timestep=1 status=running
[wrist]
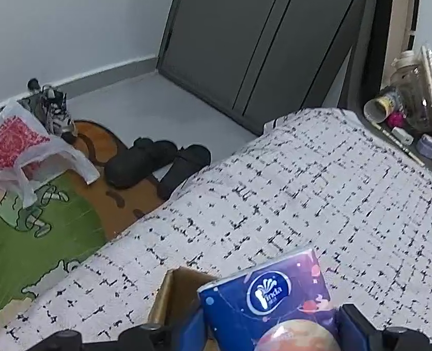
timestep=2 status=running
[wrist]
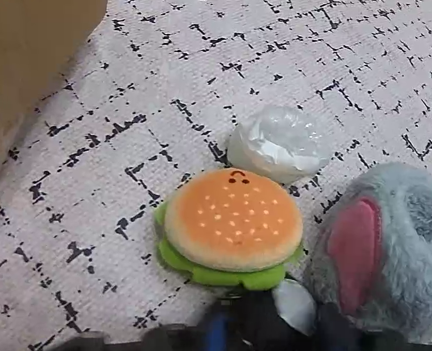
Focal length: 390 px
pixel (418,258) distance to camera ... 12.9 cm
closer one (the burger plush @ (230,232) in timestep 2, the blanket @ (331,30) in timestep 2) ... the burger plush
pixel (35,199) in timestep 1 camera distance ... 92.7 cm
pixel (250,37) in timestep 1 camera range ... 137.1 cm
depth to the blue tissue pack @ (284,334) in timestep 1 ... 12.5 cm
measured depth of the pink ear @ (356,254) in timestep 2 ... 14.8 cm
